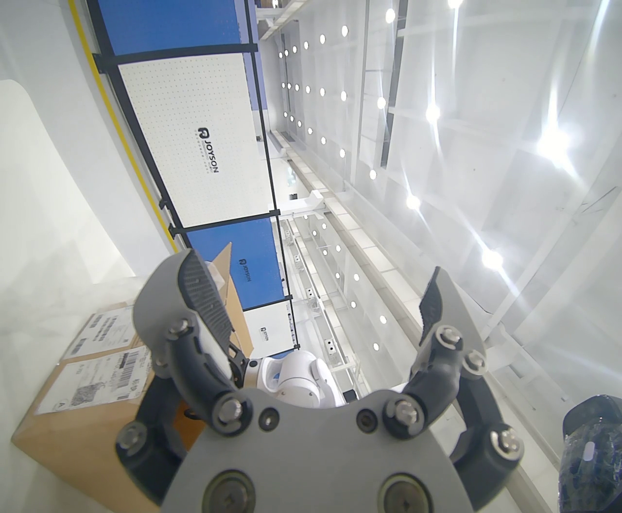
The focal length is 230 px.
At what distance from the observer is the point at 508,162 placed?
3726 millimetres

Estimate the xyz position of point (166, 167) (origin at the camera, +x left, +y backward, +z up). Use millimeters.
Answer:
(1384, -2074, 814)

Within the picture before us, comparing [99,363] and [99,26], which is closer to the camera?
[99,363]

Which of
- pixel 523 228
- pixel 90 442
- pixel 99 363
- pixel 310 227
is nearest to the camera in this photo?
pixel 90 442

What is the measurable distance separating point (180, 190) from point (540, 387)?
6113mm

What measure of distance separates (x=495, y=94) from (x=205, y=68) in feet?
14.454

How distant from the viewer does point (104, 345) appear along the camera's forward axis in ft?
1.006

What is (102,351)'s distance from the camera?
0.975ft

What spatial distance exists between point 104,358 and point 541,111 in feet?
16.603

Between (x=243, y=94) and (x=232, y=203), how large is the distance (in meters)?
1.024

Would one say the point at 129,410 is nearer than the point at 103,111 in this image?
Yes

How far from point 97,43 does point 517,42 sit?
512.4 cm

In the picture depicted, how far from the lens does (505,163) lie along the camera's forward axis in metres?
3.760

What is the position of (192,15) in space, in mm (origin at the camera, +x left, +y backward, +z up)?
(887, -1497, 1699)

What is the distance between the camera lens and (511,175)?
12.259 feet

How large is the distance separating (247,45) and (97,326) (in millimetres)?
2224

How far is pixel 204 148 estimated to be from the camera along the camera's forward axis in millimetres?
2073

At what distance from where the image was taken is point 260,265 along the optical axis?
3053 mm

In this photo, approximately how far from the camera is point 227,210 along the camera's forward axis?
2500 millimetres

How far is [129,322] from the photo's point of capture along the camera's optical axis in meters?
0.342

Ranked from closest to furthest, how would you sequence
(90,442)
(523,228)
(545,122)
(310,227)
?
(90,442), (545,122), (523,228), (310,227)

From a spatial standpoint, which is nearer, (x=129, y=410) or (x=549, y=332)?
(x=129, y=410)

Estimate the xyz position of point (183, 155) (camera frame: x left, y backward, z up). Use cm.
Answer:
(121.1, -205.2, 91.8)
